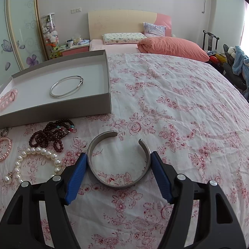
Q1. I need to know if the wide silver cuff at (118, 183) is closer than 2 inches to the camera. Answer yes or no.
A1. no

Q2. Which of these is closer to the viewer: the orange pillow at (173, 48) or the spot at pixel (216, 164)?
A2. spot at pixel (216, 164)

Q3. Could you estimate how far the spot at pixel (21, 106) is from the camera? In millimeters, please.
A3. 176

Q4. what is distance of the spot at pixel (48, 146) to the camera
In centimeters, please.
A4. 12.8

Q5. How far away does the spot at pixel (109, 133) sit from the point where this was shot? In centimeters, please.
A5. 13.9

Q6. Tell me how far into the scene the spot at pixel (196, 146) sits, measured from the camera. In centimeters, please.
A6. 13.3

